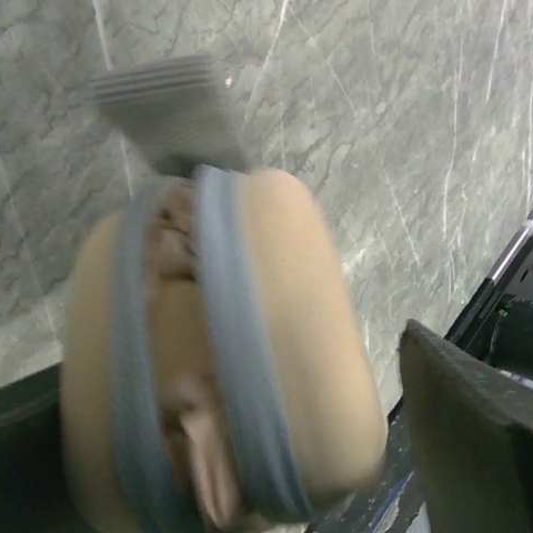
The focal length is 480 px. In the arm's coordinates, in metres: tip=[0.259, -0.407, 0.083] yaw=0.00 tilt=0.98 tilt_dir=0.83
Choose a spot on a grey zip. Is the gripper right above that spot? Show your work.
Grey zip: pixel (229, 289)
Spot straight below the gripper: (171, 284)
Gap right in the image ~ -0.049 m, ignoring height (the point only appears right of the landing spot because of the viewpoint)
Gap up in the image ~ 0.029 m
Image right, in the arm's axes = (cos(yaw), sin(yaw)) = (cos(0.00), sin(0.00)) = (1.000, 0.000)
Image up, in the arm's axes = (-sin(yaw), cos(yaw)) = (0.000, 1.000)
Move = gap right * image right + gap up * image up = -0.049 * (1.000, 0.000) + 0.029 * (0.000, 1.000) = (-0.049, 0.029) m
Target = tip + move = (0.259, -0.407) + (-0.049, 0.029) = (0.210, -0.378) m
Distance to move = sqrt((-0.049)**2 + 0.029**2) = 0.057 m
Lined up (within 0.02 m)? 0.057 >= 0.02, so no
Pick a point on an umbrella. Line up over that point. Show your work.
Umbrella: pixel (188, 428)
Spot straight below the gripper: (171, 284)
Gap right in the image ~ -0.060 m, ignoring height (the point only appears right of the landing spot because of the viewpoint)
Gap up in the image ~ 0.009 m, ignoring height (the point only appears below the landing spot because of the viewpoint)
Image right, in the arm's axes = (cos(yaw), sin(yaw)) = (cos(0.00), sin(0.00)) = (1.000, 0.000)
Image up, in the arm's axes = (-sin(yaw), cos(yaw)) = (0.000, 1.000)
Move = gap right * image right + gap up * image up = -0.060 * (1.000, 0.000) + 0.009 * (0.000, 1.000) = (-0.060, 0.009) m
Target = tip + move = (0.259, -0.407) + (-0.060, 0.009) = (0.199, -0.398) m
Distance to move = sqrt((-0.060)**2 + 0.009**2) = 0.061 m
Lined up already (within 0.02 m)? 0.061 >= 0.02, so no
